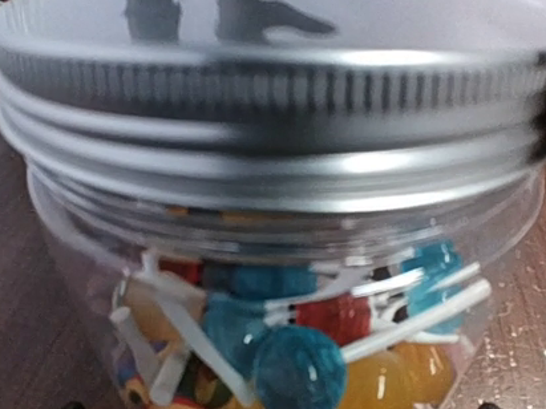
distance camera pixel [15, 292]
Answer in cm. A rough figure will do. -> 15 centimeters
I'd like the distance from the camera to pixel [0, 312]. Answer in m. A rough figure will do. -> 0.14 meters
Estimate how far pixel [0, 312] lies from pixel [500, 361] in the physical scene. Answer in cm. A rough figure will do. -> 18 centimeters
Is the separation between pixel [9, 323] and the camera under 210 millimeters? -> yes
